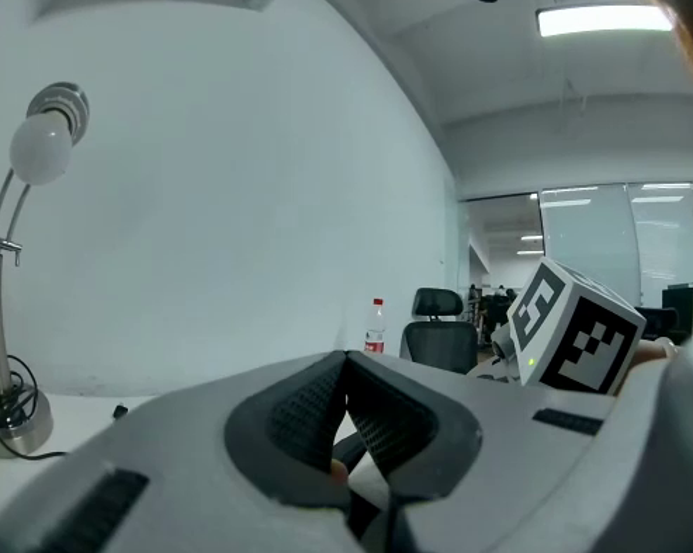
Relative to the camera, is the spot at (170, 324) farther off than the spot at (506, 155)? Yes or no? no
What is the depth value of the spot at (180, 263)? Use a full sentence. The spot at (180, 263) has a depth from the camera of 0.367 m.
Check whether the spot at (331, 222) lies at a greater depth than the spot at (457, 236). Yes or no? no
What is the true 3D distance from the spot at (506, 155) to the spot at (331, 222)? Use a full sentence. The 3D distance between the spot at (506, 155) and the spot at (331, 222) comes to 2.809 m.
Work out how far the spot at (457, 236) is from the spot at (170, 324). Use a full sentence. The estimated distance from the spot at (170, 324) to the spot at (457, 236) is 2.356 m.
